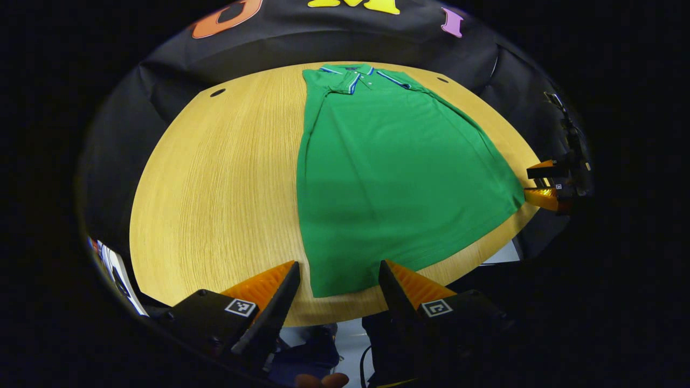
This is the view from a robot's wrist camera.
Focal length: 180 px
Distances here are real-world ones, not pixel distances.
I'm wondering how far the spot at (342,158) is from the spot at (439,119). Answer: 22 cm
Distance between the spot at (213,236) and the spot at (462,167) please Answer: 33 cm
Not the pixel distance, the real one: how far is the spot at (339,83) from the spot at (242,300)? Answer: 42 cm
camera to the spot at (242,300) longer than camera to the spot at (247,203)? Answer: No
